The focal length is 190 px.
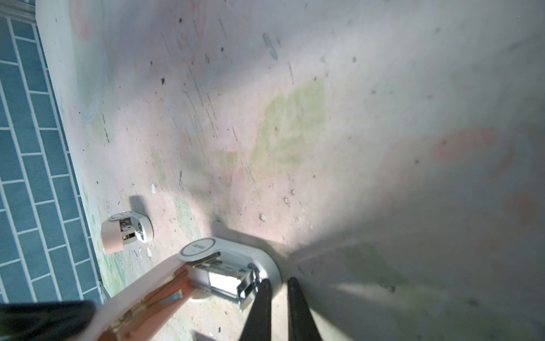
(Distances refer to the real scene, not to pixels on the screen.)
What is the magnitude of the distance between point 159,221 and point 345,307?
0.190 metres

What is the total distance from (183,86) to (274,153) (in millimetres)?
85

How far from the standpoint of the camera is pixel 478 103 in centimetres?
4.8

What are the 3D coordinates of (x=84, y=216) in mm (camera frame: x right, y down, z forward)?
(-595, 109, 591)

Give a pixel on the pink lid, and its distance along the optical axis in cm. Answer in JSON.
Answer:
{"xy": [142, 298], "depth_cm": 9.1}

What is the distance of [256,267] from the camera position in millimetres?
98

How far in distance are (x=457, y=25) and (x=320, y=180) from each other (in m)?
0.055

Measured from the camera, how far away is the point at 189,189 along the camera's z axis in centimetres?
14.6

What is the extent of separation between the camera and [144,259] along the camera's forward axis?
0.258 meters

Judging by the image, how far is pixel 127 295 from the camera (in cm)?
9.2

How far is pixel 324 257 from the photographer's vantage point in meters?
0.083

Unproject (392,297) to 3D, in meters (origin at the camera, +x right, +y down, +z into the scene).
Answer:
(0.041, 0.040, 0.069)

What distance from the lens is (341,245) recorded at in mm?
78

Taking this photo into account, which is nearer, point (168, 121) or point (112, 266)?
point (168, 121)

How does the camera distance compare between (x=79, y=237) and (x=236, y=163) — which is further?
(x=79, y=237)

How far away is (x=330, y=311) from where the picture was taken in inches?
3.41

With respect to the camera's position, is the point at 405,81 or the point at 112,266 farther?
the point at 112,266

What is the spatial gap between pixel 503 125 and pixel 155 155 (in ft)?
0.689
